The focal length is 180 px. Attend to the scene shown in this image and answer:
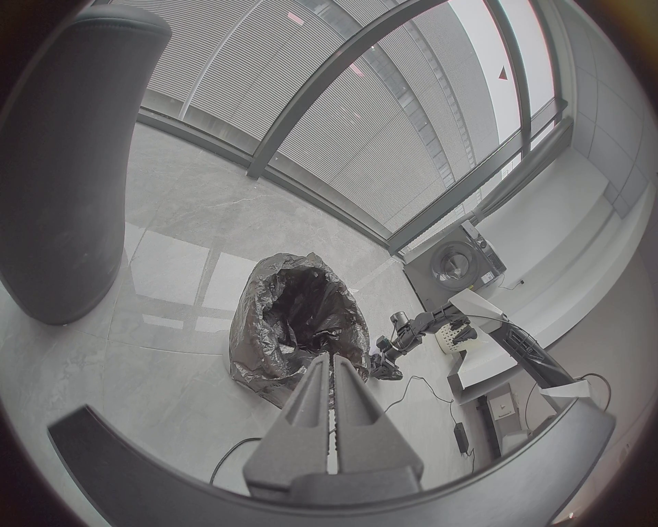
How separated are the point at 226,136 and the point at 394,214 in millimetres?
1452

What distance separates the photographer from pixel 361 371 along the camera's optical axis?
0.775 ft

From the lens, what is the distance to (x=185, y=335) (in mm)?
297

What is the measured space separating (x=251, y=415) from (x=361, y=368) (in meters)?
0.274

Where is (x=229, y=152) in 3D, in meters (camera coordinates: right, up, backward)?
(-0.523, 0.590, -0.764)

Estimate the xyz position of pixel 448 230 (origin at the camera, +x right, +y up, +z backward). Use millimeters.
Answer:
(1221, 340, -1586)

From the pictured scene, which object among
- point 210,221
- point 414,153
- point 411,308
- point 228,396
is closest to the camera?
point 228,396

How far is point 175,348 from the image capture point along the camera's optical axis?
0.268m

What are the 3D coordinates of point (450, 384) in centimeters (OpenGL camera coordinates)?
(91.2, -90.1, -100.6)

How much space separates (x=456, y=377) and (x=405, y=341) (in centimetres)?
105.7

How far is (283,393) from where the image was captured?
0.582 ft

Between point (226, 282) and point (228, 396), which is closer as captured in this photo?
point (228, 396)

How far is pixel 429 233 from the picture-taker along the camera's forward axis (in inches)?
69.97

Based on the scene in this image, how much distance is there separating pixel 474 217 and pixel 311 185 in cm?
163.3

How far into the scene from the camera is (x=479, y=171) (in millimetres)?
1245

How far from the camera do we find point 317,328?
0.348 meters

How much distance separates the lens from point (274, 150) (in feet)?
2.548

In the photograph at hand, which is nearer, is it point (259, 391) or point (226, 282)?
point (259, 391)

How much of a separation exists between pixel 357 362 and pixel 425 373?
3.148 ft

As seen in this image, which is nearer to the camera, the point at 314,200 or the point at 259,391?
the point at 259,391

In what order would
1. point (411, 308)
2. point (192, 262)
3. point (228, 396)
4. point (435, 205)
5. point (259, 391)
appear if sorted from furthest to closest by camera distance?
point (435, 205), point (411, 308), point (192, 262), point (228, 396), point (259, 391)

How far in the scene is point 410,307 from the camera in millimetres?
1300

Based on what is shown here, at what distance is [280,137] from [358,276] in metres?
0.846
